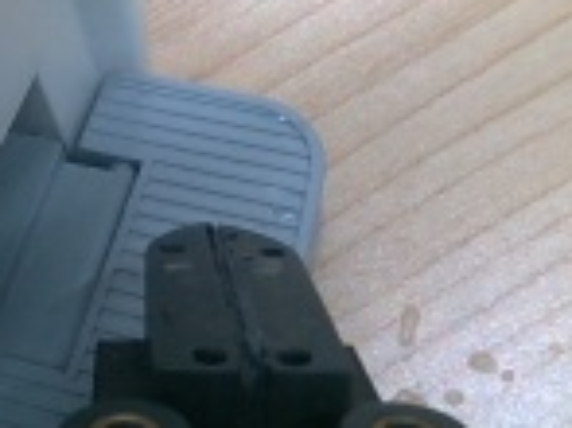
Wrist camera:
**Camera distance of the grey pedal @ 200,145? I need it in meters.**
That's 0.13 m.

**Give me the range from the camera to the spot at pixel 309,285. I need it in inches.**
That's 4 in.

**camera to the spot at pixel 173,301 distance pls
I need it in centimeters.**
I'd estimate 9 cm.

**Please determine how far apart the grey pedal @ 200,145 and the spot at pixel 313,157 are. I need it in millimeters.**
It comes to 17 mm.

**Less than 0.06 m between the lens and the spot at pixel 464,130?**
no

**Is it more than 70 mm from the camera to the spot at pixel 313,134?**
yes

